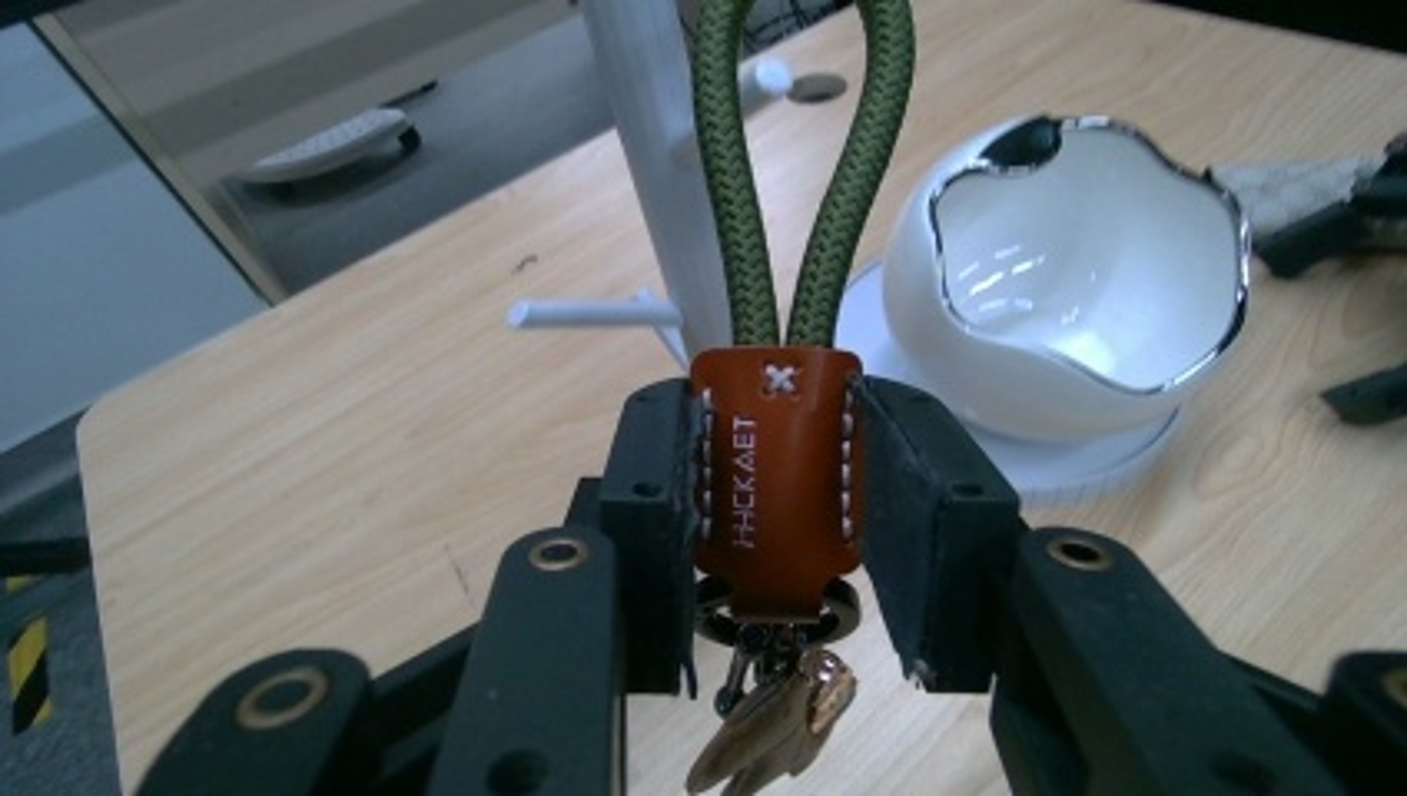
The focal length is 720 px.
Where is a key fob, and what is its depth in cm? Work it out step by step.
Position in the image: (774, 482)
Endpoints: (774, 345), (784, 620)
Apparent span = sqrt((784 - 774)^2 + (620 - 345)^2) = 275 px
True span: about 3.8 cm
Depth = focal length * true span / apparent span = 720 * 3.8 / 275 = 9.9 cm
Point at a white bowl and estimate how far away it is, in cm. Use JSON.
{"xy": [1076, 263], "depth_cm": 32.0}
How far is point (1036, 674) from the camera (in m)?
0.071
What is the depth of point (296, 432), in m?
0.397
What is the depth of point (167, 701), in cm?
30.2
